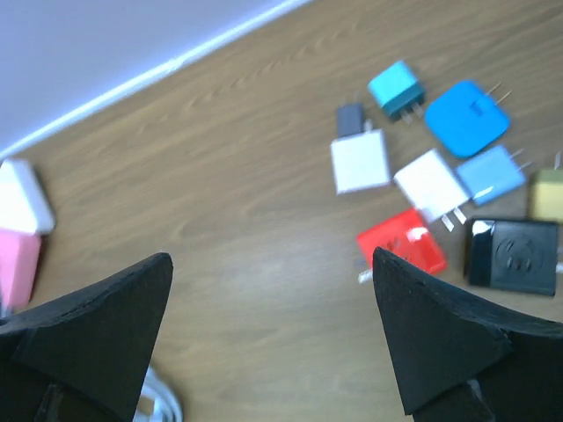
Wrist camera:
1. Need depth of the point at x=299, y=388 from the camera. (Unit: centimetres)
38.8 cm.
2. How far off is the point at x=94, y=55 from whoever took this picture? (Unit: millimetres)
470 mm.
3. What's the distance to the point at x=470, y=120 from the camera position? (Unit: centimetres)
32.3 cm.
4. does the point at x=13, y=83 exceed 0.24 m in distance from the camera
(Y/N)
Y.
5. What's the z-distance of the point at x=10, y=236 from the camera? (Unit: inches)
22.1 in.
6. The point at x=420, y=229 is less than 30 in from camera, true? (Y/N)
Y.
